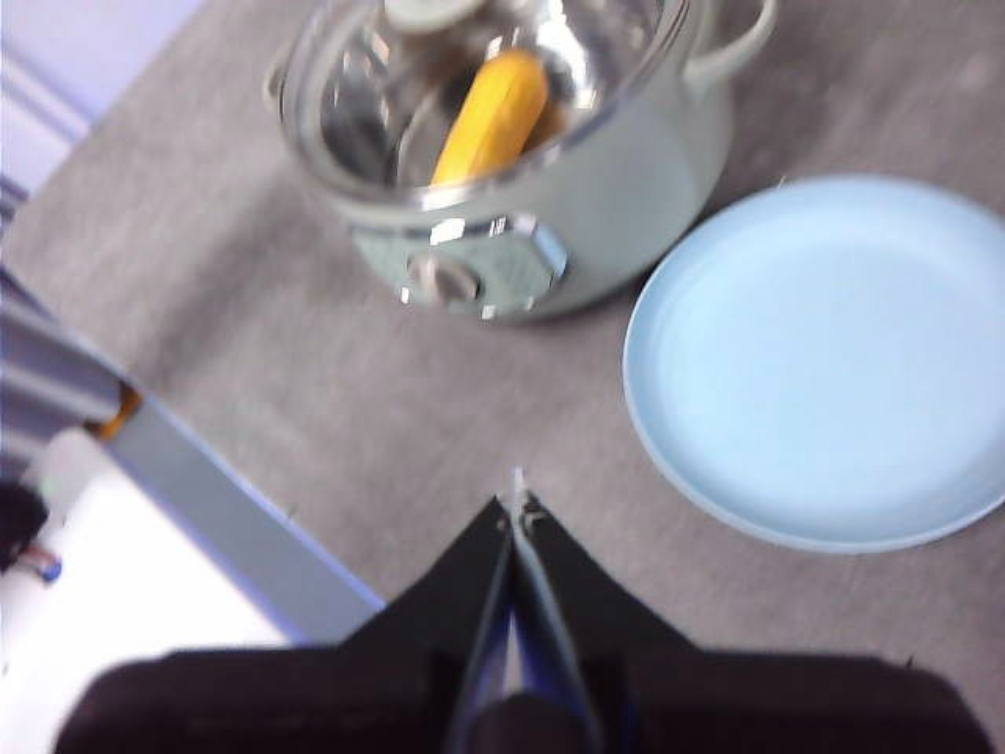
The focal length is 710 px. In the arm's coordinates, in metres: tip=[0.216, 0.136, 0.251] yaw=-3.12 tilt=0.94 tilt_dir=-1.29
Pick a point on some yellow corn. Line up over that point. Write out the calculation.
Yellow corn: at (507, 95)
Spot straight below the gripper: (682, 675)
Gap right in the picture ≈ -0.055 m
Gap up in the picture ≈ 0.307 m
Picture right, in the arm's axes = (cos(yaw), sin(yaw)) = (cos(-3.12), sin(-3.12)) = (-1.000, -0.022)
Picture up, in the arm's axes = (-sin(yaw), cos(yaw)) = (0.022, -1.000)
Move = gap right · picture right + gap up · picture up = -0.055 · (-1.000, -0.022) + 0.307 · (0.022, -1.000) = (0.062, -0.306) m
New position = tip + move = (0.216, 0.136) + (0.062, -0.306) = (0.278, -0.170) m
Length of the move = √(0.062² + (-0.306)²) = 0.312 m
Lined up before moving (within 0.02 m)? 0.312 ≥ 0.02, so no
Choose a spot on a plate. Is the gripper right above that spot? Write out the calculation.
Plate: at (814, 346)
Spot straight below the gripper: (682, 675)
Gap right in the picture ≈ 0.086 m
Gap up in the picture ≈ 0.154 m
Picture right, in the arm's axes = (cos(yaw), sin(yaw)) = (cos(-3.12), sin(-3.12)) = (-1.000, -0.022)
Picture up, in the arm's axes = (-sin(yaw), cos(yaw)) = (0.022, -1.000)
Move = gap right · picture right + gap up · picture up = 0.086 · (-1.000, -0.022) + 0.154 · (0.022, -1.000) = (-0.083, -0.156) m
New position = tip + move = (0.216, 0.136) + (-0.083, -0.156) = (0.133, -0.020) m
Length of the move = √((-0.083)² + (-0.156)²) = 0.177 m
Lined up (within 0.02 m)? 0.177 ≥ 0.02, so no
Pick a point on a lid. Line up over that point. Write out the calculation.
Lid: at (379, 71)
Spot straight below the gripper: (682, 675)
Gap right in the picture ≈ -0.139 m
Gap up in the picture ≈ 0.350 m
Picture right, in the arm's axes = (cos(yaw), sin(yaw)) = (cos(-3.12), sin(-3.12)) = (-1.000, -0.022)
Picture up, in the arm's axes = (-sin(yaw), cos(yaw)) = (0.022, -1.000)
Move = gap right · picture right + gap up · picture up = -0.139 · (-1.000, -0.022) + 0.350 · (0.022, -1.000) = (0.147, -0.347) m
New position = tip + move = (0.216, 0.136) + (0.147, -0.347) = (0.363, -0.211) m
Length of the move = √(0.147² + (-0.347)²) = 0.377 m
Lined up before moving (within 0.02 m)? 0.377 ≥ 0.02, so no
